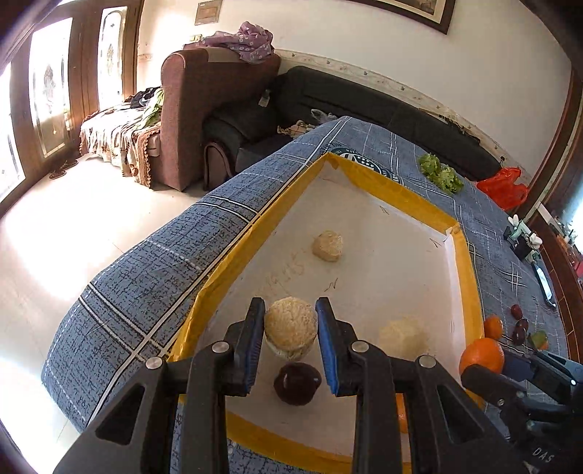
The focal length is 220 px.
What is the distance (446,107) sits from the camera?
3.584 feet

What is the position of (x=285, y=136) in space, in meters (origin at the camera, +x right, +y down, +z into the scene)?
(-0.030, -0.668, 1.267)

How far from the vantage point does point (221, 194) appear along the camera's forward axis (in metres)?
0.23

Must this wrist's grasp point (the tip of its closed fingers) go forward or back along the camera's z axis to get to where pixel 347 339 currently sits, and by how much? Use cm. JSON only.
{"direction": "back", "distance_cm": 4.7}

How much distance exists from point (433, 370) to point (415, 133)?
5.064ft

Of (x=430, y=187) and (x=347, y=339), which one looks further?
(x=430, y=187)

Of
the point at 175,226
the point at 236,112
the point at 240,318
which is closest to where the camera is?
the point at 240,318

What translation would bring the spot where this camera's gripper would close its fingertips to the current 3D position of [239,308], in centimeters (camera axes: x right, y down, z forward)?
(-3.6, 1.1, 2.3)

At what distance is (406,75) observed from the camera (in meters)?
1.09

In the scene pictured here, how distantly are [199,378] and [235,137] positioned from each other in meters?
1.21

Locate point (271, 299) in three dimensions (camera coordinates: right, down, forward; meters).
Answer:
(-0.014, 0.041, 0.166)

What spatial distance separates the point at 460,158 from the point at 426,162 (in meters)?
1.08

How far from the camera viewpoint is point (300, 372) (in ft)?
0.38

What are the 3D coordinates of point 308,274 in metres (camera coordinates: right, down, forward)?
(0.016, 0.025, 0.191)

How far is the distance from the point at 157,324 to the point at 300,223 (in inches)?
6.32

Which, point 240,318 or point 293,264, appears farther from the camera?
point 293,264

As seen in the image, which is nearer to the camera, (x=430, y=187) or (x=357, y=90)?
(x=430, y=187)

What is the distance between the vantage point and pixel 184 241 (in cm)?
17.6

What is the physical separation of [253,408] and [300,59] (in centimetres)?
194.3

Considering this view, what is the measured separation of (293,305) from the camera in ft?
0.37

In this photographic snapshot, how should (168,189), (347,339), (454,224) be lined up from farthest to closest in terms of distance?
(168,189) → (454,224) → (347,339)

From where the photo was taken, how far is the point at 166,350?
0.12m

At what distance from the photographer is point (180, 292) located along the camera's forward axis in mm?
147

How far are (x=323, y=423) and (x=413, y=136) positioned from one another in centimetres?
155.0

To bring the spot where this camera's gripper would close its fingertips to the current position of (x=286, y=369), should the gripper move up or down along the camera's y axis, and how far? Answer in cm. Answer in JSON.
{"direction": "down", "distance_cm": 3.8}

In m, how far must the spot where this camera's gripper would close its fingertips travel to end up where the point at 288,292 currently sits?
0.04

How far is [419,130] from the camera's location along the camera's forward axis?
3.751 ft
